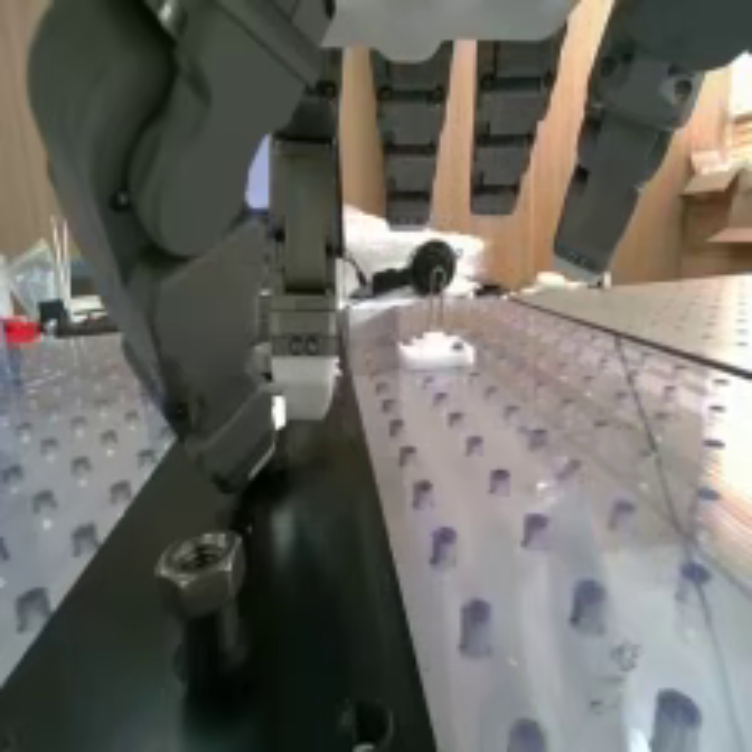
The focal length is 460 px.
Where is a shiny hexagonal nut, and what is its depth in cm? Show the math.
Location: (199, 575)
Edge pixels: (191, 538), (215, 608)
Span in the image = sqrt((215 - 191)^2 + (608 - 538)^2) = 74 px
True span: about 1.2 cm
Distance = focal length * true span / span in the image = 460 * 1.2 / 74 = 7.5 cm
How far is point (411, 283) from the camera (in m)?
1.108
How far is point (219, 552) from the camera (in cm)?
7.8
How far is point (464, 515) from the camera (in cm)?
12.7
